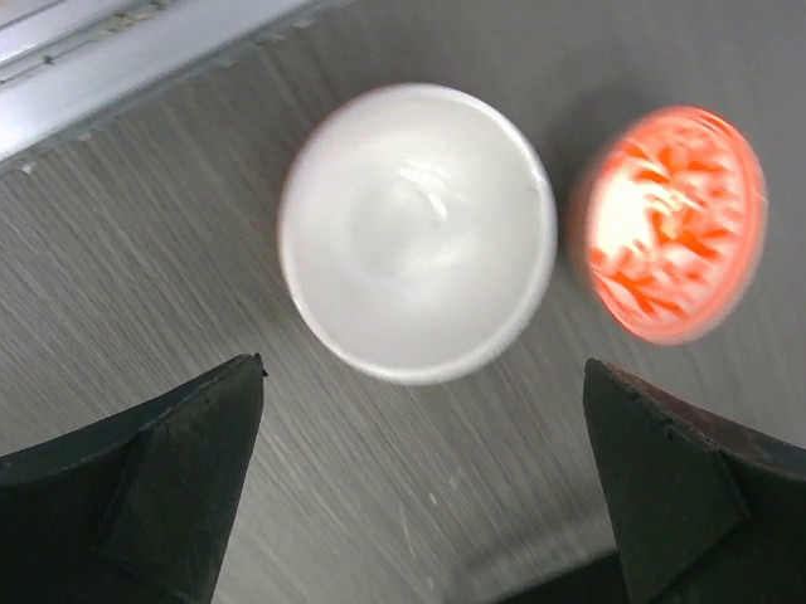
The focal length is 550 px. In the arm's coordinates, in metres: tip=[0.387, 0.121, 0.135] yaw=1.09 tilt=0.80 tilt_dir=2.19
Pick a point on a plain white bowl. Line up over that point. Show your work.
Plain white bowl: at (416, 229)
Spot straight below the gripper: (341, 318)
Offset right in the picture ≈ 0.048 m
Offset up in the picture ≈ 0.033 m
Picture right, in the arm's axes = (cos(yaw), sin(yaw)) = (cos(1.09), sin(1.09)) = (0.462, 0.887)
Picture up, in the arm's axes = (-sin(yaw), cos(yaw)) = (-0.887, 0.462)
Move = offset right × picture right + offset up × picture up = 0.048 × (0.462, 0.887) + 0.033 × (-0.887, 0.462) = (-0.007, 0.058) m
Target = tip + move = (0.387, 0.121) + (-0.007, 0.058) = (0.380, 0.179) m
Distance to move = √((-0.007)² + 0.058²) = 0.058 m
Already lined up (within 0.02 m)? 0.058 ≥ 0.02, so no
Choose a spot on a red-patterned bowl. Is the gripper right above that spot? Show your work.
Red-patterned bowl: at (669, 225)
Spot straight below the gripper: (341, 318)
Offset right in the picture ≈ 0.203 m
Offset up in the picture ≈ 0.033 m
Picture right, in the arm's axes = (cos(yaw), sin(yaw)) = (cos(1.09), sin(1.09)) = (0.462, 0.887)
Picture up, in the arm's axes = (-sin(yaw), cos(yaw)) = (-0.887, 0.462)
Move = offset right × picture right + offset up × picture up = 0.203 × (0.462, 0.887) + 0.033 × (-0.887, 0.462) = (0.065, 0.195) m
Target = tip + move = (0.387, 0.121) + (0.065, 0.195) = (0.452, 0.316) m
Distance to move = √(0.065² + 0.195²) = 0.206 m
Lined up (within 0.02 m)? 0.206 ≥ 0.02, so no
